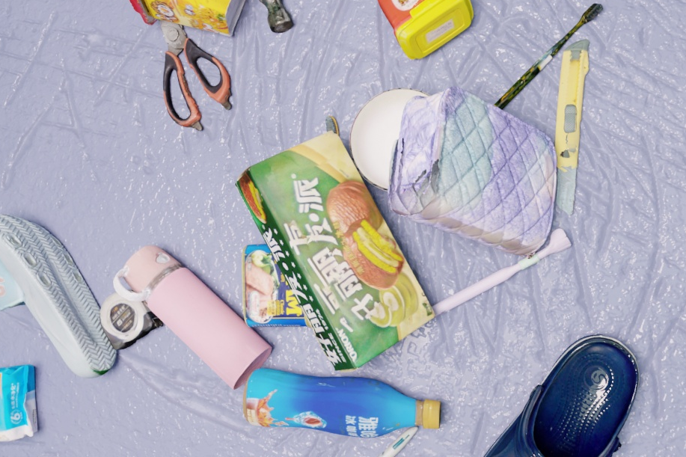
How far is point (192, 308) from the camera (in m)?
0.78
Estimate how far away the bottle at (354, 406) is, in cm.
76.8
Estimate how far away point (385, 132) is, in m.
0.74
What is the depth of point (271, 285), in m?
0.77
